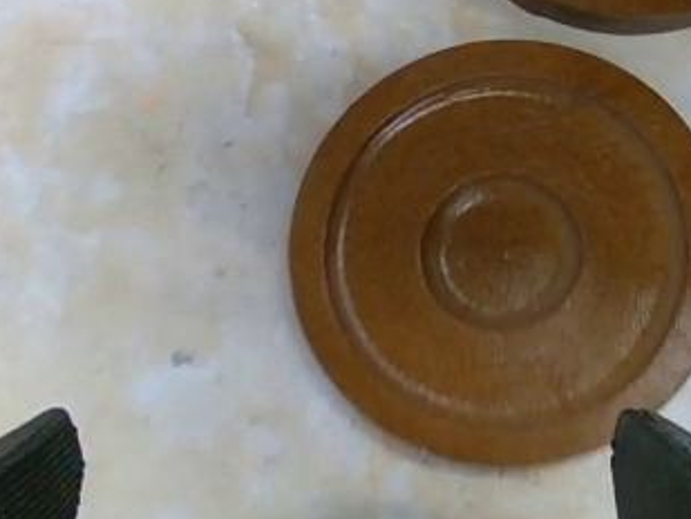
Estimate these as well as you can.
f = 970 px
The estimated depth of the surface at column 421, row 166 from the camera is 25 cm.
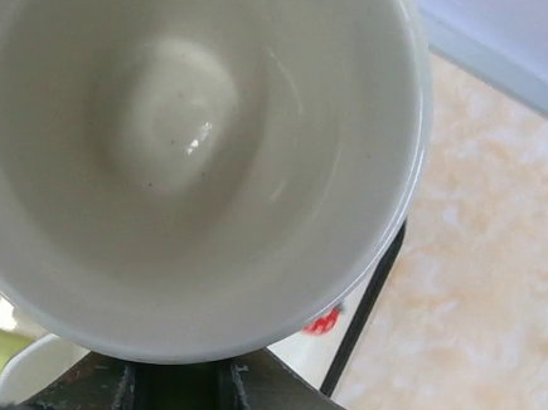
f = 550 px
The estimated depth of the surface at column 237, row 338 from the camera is 9 cm.
